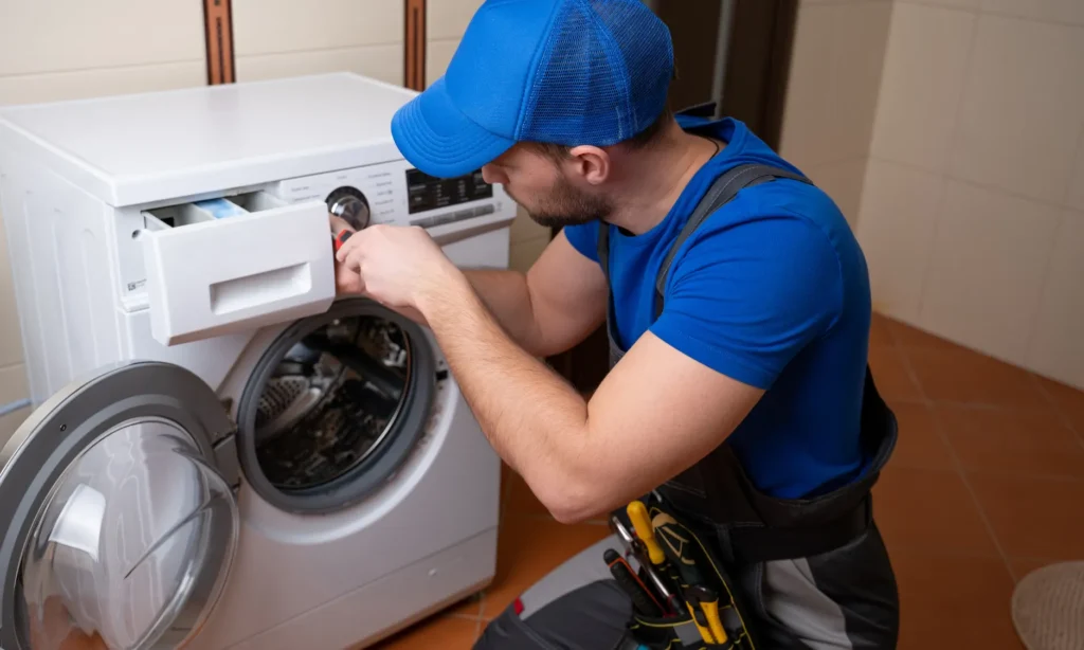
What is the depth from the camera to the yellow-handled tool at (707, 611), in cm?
128.9
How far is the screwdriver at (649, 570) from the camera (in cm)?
136.2
